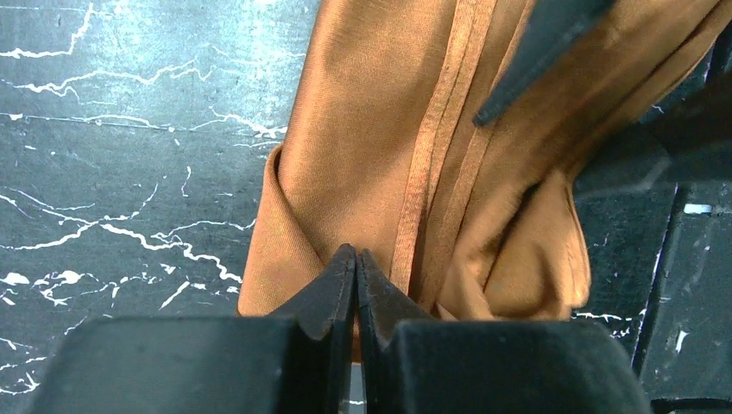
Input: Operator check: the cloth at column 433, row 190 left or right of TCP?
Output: Right.
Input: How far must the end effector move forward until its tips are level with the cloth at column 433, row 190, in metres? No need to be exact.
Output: 0.03 metres.
